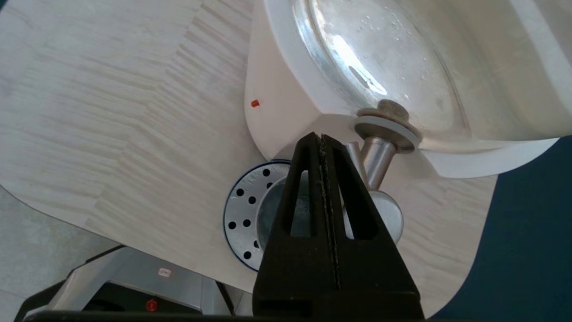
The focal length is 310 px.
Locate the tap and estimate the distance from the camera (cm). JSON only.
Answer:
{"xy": [379, 155], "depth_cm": 13.6}

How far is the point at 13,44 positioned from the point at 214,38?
8.81 inches

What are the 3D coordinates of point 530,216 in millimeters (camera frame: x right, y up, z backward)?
(627, -141, -768)

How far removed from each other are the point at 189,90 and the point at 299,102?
0.844 ft

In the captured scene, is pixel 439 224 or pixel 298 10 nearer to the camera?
pixel 298 10

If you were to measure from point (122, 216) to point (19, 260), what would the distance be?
97.4 centimetres

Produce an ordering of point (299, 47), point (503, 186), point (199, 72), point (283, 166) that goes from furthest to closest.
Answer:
point (503, 186), point (199, 72), point (283, 166), point (299, 47)

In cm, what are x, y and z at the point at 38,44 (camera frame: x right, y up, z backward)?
(-28.6, 13.4, -35.0)

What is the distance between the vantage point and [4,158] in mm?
332

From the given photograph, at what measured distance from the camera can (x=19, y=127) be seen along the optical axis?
13.31 inches

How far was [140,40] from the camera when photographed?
368mm

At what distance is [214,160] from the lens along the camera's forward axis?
1.198 ft

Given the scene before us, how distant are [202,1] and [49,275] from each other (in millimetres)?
1071

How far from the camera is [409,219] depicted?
0.397m

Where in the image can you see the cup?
(269, 210)

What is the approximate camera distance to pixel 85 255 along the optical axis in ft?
3.329

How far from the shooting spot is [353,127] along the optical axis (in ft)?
0.473

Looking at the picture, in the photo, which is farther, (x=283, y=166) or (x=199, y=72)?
(x=199, y=72)

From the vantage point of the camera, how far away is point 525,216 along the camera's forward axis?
2.513 ft
